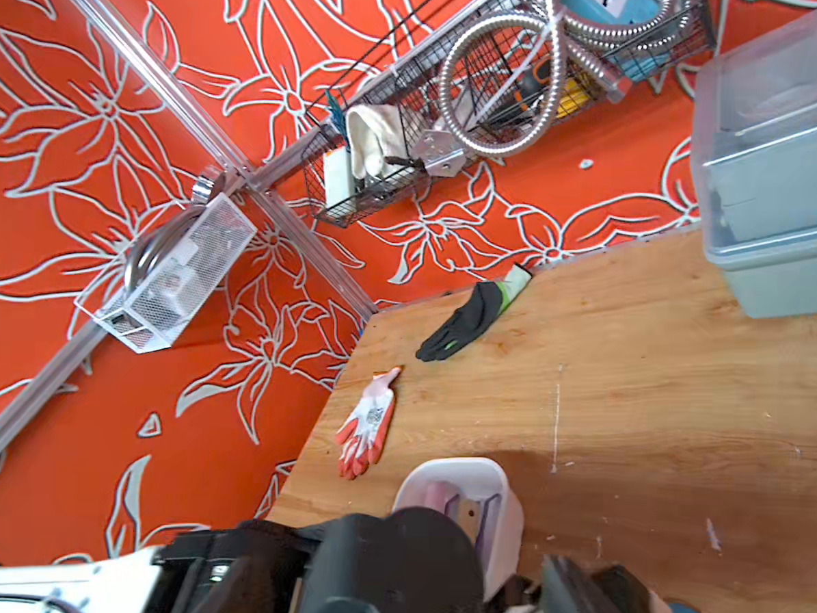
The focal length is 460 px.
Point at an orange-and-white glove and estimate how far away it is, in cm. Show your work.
Pixel: (362, 436)
Edge pixels: (350, 479), (377, 375)
Span in pixels = √((377 − 350)² + (479 − 375)²) = 107 px
Actual span ≈ 19.5 cm
Distance from the camera = focal length × actual span / span in pixels = 460 × 19.5 / 107 = 83.8 cm
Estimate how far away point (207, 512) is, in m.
0.84
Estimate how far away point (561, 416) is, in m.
0.60
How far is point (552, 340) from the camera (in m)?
0.70
